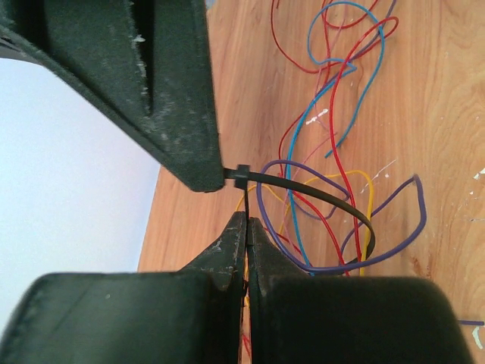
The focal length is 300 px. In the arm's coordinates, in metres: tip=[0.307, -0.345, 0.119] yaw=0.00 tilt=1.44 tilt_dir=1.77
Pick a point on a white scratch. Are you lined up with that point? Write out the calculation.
White scratch: at (474, 333)
Where the gripper would land if lowered vertically: (363, 251)
Offset right in the image ~ 0.050 m
Offset up in the image ~ -0.048 m
Image right, in the arm's axes = (cos(yaw), sin(yaw)) = (cos(0.00), sin(0.00)) = (1.000, 0.000)
Image up, in the arm's axes = (-sin(yaw), cos(yaw)) = (0.000, 1.000)
Move = offset right * image right + offset up * image up = 0.050 * (1.000, 0.000) + (-0.048) * (0.000, 1.000) = (0.050, -0.048) m
Goal = tip + move = (0.307, -0.345) + (0.050, -0.048) = (0.357, -0.393) m
Length of the move = sqrt(0.050**2 + (-0.048)**2) = 0.069 m
Lined up (within 0.02 m)? 0.069 >= 0.02, so no
